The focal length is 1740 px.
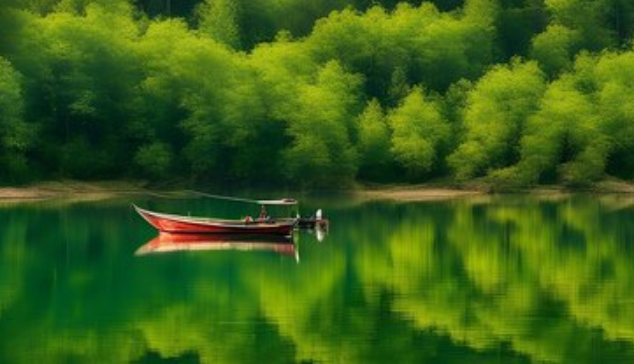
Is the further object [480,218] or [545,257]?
[480,218]

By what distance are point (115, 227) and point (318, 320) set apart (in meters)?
35.3

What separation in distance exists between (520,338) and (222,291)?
12.8 metres

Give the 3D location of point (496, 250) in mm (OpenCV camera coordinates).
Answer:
(5760, 2203, 55808)

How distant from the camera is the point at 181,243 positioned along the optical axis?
2507 inches

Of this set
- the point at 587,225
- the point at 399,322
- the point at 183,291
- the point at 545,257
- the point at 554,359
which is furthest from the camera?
the point at 587,225

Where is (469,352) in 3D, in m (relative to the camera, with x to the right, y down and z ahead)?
(2.77, 3.09, 31.50)

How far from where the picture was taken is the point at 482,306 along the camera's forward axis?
3930 centimetres

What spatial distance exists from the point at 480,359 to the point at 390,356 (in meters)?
1.64

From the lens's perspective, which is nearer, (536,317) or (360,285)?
(536,317)

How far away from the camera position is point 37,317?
38617 millimetres

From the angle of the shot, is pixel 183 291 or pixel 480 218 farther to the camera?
pixel 480 218

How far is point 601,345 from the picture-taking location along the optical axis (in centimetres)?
3241

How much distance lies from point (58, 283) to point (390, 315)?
40.0ft

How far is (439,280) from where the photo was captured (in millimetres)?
45753

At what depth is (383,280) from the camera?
4595 centimetres

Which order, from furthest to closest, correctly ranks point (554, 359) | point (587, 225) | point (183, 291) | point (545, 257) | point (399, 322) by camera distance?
point (587, 225) > point (545, 257) > point (183, 291) > point (399, 322) > point (554, 359)

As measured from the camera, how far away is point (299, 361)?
30.7 meters

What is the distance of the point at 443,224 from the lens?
72202 mm

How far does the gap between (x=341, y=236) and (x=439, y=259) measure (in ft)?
40.8

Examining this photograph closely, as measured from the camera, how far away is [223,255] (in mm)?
58097

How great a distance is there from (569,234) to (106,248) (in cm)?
1714

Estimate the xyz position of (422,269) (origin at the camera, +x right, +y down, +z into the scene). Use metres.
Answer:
(2.97, 2.48, 49.01)
